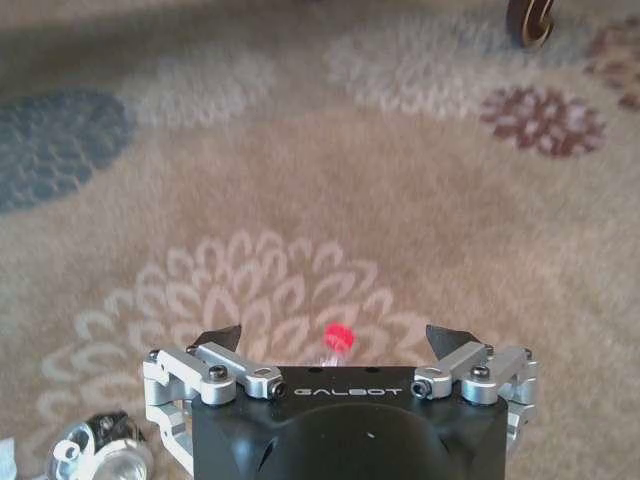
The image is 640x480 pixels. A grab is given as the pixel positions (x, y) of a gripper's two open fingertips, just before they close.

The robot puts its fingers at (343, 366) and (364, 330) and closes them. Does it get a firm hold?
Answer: No

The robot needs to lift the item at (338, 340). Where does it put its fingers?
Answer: [[331, 358], [345, 323]]

